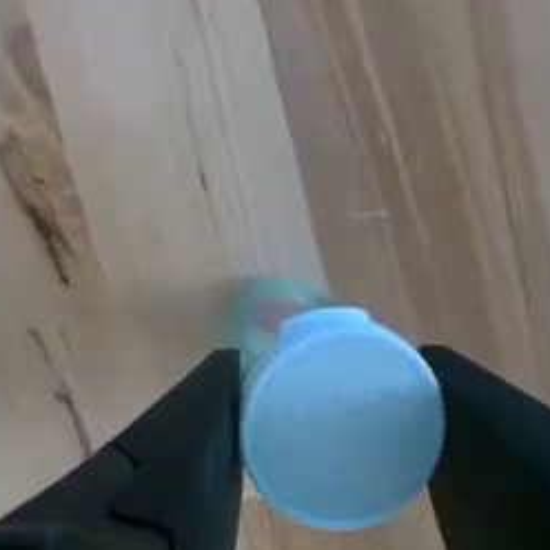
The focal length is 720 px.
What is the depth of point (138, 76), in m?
0.139
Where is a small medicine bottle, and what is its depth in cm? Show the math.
Pixel: (340, 418)
Edges: (243, 412), (441, 387)
Size in pixels = sqrt((441 - 243)^2 + (412 - 387)^2) = 200 px
Physical size ≈ 2.5 cm
Depth = focal length * physical size / size in pixels = 720 * 2.5 / 200 = 9.0 cm
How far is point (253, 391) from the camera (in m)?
0.087
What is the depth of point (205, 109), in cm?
14.3
